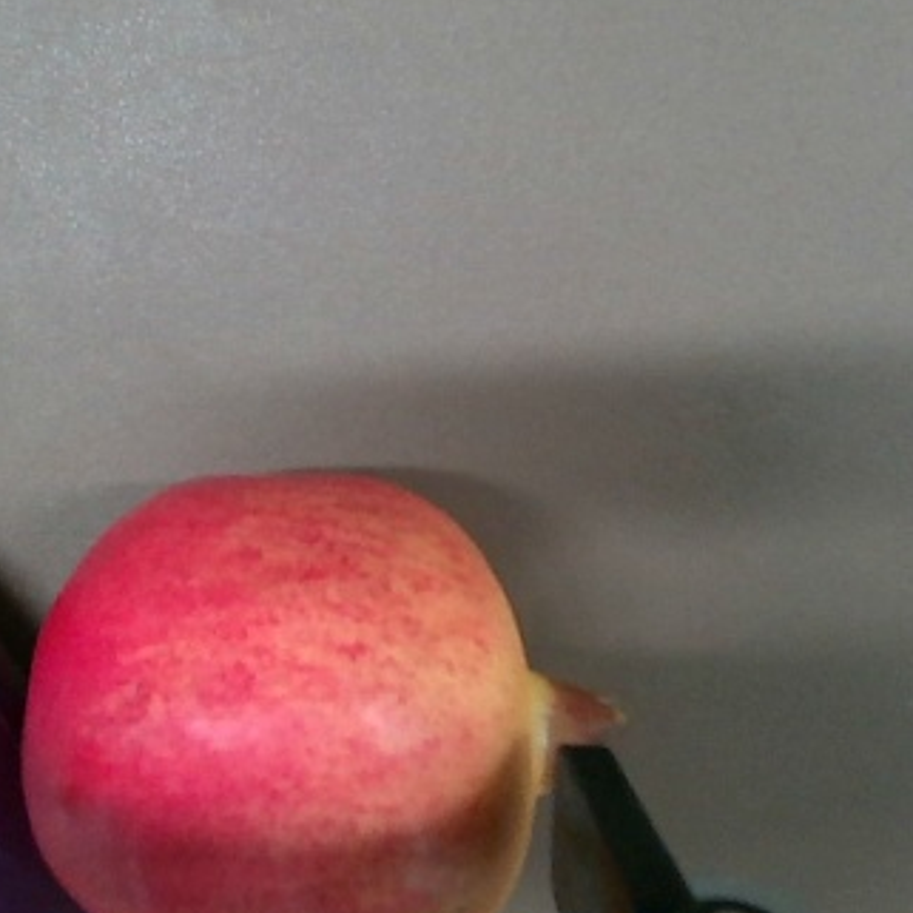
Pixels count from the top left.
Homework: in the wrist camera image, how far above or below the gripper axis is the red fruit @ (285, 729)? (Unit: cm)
up 1.9 cm
